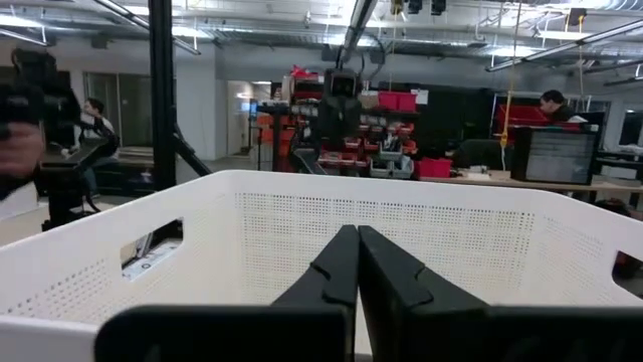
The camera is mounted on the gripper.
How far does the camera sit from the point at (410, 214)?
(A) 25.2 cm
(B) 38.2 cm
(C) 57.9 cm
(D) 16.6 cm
B
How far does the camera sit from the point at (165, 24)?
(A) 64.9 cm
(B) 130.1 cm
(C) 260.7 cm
A
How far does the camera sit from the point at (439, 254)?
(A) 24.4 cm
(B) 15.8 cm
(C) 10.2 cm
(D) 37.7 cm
D
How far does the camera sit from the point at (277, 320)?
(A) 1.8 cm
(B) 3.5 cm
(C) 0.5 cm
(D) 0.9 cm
B
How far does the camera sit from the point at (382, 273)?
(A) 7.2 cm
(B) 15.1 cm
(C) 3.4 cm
A
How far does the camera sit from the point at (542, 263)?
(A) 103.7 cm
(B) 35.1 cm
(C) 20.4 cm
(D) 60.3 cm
B
